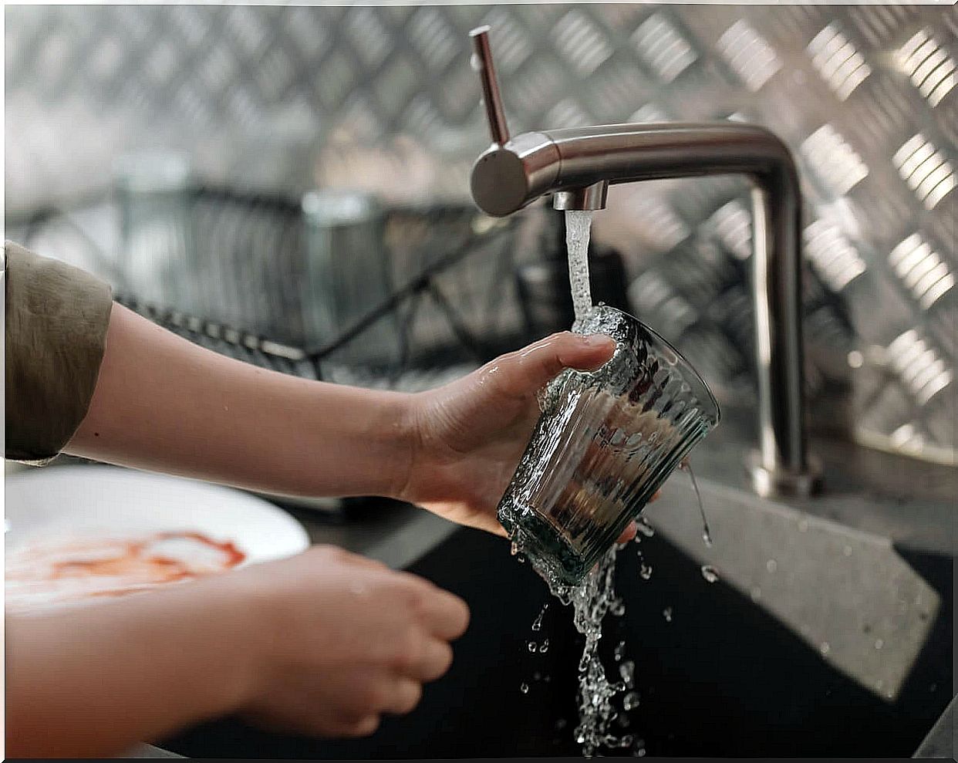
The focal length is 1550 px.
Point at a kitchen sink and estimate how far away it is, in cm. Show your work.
Position in the image: (697, 663)
Edges: (163, 743), (950, 611)
Size in pixels = sqrt((950 - 163)**2 + (743 - 611)**2) = 798 px
Real size ~ 37.8 cm
Distance from the camera = focal length * real size / size in pixels = 1550 * 37.8 / 798 = 73.4 cm
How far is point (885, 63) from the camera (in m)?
0.800
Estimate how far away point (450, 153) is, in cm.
110.5
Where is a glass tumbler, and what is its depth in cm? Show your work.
Position in the image: (604, 447)
Edges: (534, 560), (667, 343)
Size in pixels = sqrt((667 - 534)**2 + (560 - 343)**2) = 255 px
Real size ~ 9.4 cm
Distance from the camera = focal length * real size / size in pixels = 1550 * 9.4 / 255 = 57.1 cm
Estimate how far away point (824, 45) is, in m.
0.822
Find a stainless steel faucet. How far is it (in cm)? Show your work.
Position in the image: (680, 156)
Edges: (481, 30), (814, 486)
Size in pixels = sqrt((814 - 481)**2 + (486 - 30)**2) = 565 px
Real size ~ 23.7 cm
Distance from the camera = focal length * real size / size in pixels = 1550 * 23.7 / 565 = 65.0 cm
